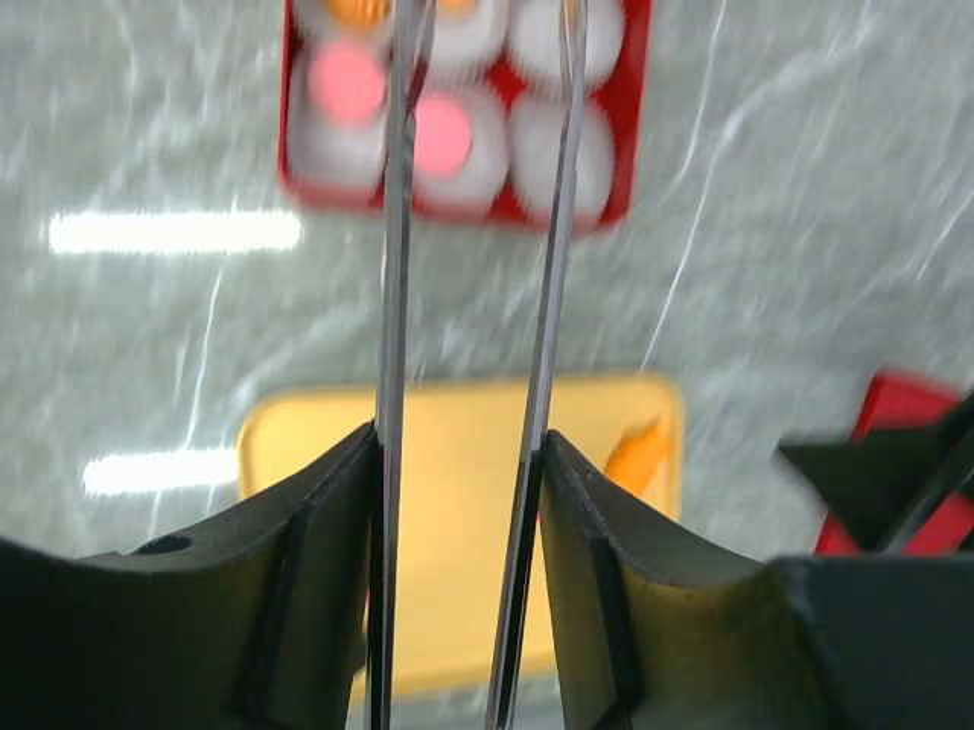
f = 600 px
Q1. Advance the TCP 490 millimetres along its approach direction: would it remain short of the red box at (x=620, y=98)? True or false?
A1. False.

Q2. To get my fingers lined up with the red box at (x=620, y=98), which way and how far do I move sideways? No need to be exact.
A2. Right: 9 centimetres.

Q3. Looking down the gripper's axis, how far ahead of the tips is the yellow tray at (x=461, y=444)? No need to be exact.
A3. Roughly 14 centimetres.

